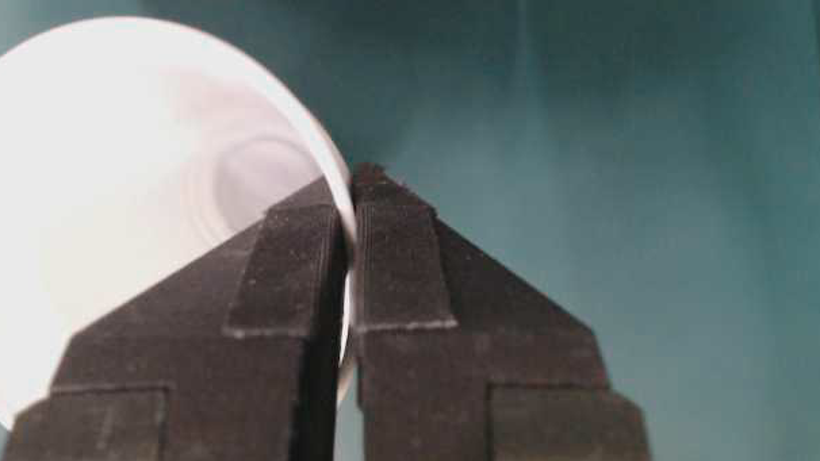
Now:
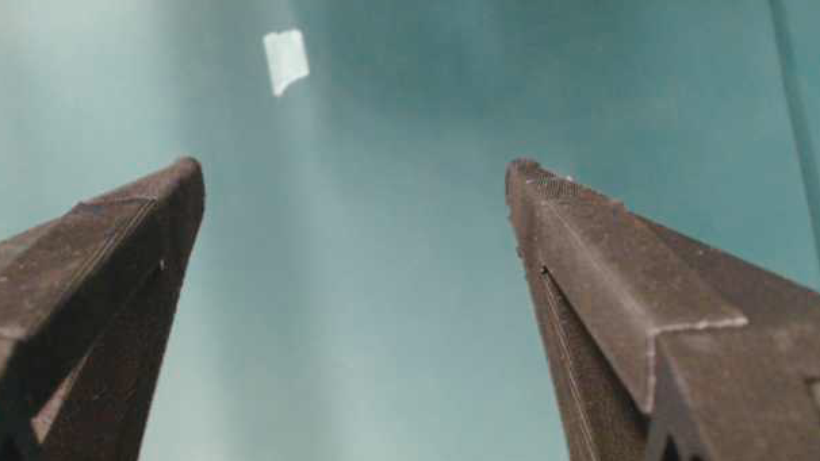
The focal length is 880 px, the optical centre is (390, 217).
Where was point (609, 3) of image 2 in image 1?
[630, 120]
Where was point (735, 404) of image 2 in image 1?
on the gripper
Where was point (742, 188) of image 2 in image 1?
[780, 338]
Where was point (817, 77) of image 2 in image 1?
out of view
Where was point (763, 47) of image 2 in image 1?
[818, 171]
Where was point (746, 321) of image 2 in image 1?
on the gripper
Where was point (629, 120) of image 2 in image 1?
[650, 263]
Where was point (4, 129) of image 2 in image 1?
out of view
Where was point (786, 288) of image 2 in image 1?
on the gripper
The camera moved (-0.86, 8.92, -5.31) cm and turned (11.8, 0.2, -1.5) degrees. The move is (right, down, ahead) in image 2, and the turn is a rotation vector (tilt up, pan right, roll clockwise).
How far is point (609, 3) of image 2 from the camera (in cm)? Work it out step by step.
Same point in image 1: (630, 120)
Lens distortion: small
Without the rotation = (630, 120) rotated by (-11.8, -0.2, 1.5) degrees = (627, 308)
Parallax in y = 308 - 3 = 305 px
Pixels from centre = 308 - 217 = 91 px
Depth = (focal length × move down - pixels from centre × move ahead) / parallax = (880 × 8.92 - 91 × (-5.31)) / 305 = (7849.6 - (-483.21)) / 305 = 8332.81 / 305 = 27.3 cm
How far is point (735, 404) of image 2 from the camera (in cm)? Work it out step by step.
Same point in image 1: it moves with the camera, so can't triangulate
Depth ≈ 7.9 cm
